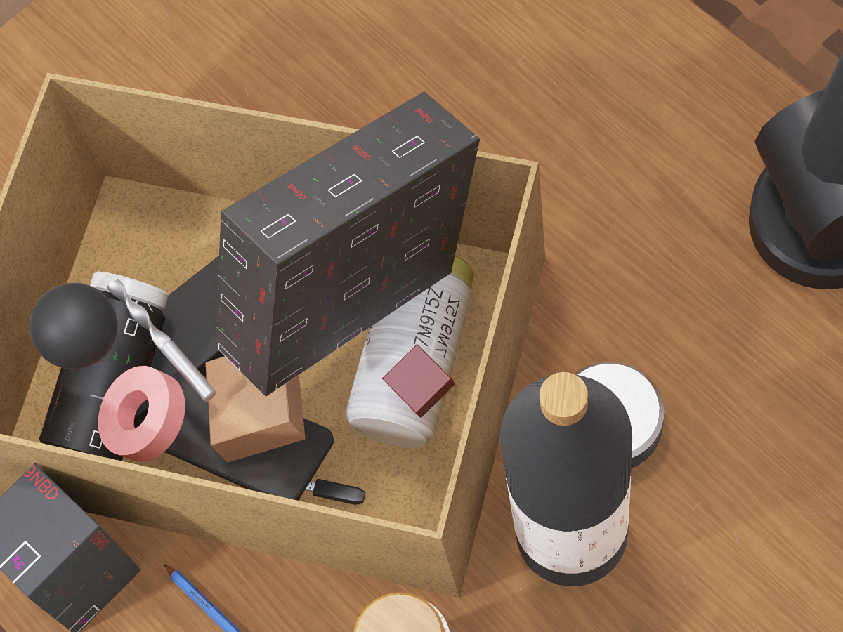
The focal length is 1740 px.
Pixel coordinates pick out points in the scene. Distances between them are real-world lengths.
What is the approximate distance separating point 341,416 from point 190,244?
0.210 m

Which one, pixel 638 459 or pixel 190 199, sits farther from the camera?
pixel 190 199

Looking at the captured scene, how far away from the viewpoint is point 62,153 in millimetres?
1433

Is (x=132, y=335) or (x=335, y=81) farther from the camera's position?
(x=335, y=81)

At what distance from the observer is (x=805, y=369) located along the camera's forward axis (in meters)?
1.406

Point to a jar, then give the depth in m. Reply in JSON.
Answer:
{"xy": [391, 342], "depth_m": 1.368}

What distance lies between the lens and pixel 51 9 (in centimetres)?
161.3

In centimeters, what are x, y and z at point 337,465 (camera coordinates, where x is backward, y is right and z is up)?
(-140.9, -6.8, -12.1)

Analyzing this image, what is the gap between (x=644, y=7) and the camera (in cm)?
155.3

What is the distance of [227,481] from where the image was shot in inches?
55.62

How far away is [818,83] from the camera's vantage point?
227.2 centimetres

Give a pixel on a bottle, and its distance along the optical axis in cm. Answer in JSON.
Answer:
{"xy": [568, 477], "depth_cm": 112.9}

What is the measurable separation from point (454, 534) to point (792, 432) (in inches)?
12.06

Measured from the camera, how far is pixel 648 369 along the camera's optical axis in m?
1.419

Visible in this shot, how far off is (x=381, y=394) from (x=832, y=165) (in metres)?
0.383

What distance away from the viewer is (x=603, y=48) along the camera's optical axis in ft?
5.054

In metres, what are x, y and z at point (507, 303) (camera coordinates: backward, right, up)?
(-1.298, 0.064, 0.009)

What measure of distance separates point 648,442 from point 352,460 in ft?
0.785

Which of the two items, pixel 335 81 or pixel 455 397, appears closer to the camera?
pixel 455 397
